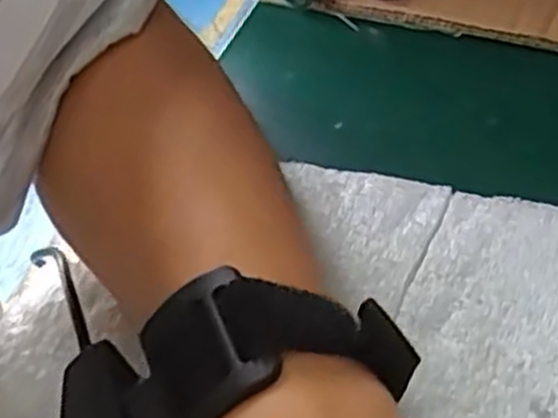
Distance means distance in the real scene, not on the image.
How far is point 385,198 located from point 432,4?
0.119m

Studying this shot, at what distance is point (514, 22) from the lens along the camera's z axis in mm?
340

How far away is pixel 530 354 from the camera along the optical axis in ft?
0.796

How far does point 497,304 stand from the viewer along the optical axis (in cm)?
25.5

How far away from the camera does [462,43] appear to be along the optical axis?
355mm

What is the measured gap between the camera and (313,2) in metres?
0.395

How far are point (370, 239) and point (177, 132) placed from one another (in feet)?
0.248

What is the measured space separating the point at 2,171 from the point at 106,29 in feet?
0.187

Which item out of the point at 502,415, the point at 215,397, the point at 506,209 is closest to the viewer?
the point at 215,397

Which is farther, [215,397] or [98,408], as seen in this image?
[98,408]

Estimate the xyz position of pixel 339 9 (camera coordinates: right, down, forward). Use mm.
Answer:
(30, -98, 387)

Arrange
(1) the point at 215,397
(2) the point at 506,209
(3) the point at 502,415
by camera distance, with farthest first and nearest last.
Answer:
1. (2) the point at 506,209
2. (3) the point at 502,415
3. (1) the point at 215,397

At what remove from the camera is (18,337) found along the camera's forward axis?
30.1 centimetres

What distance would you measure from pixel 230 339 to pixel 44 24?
124mm

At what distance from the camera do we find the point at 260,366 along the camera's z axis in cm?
19.3

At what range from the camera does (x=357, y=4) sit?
0.383 meters

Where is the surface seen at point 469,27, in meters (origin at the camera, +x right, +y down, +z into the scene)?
(0.087, -0.083, 0.352)

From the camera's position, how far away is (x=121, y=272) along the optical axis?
0.268m

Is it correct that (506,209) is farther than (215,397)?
Yes

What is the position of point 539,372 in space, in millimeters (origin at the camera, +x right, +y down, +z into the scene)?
(80, 51, 239)

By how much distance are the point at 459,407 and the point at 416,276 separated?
4.9 cm

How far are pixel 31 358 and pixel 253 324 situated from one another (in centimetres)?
12.0
